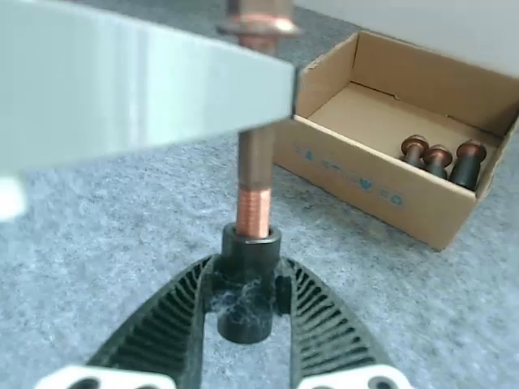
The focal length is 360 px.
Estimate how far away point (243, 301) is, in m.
0.108
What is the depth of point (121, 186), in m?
0.275
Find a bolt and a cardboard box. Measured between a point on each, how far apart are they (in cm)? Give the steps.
Bolt: at (436, 157), depth ≈ 27.7 cm
Cardboard box: at (379, 91), depth ≈ 36.3 cm
Offset across the image ≈ 7.7 cm
Depth offset = 36.3 - 27.7 = 8.6 cm
Total distance = √(offset across the image² + depth offset²) = √(7.7² + 8.6²) = 11.5 cm
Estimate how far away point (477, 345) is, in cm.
19.7
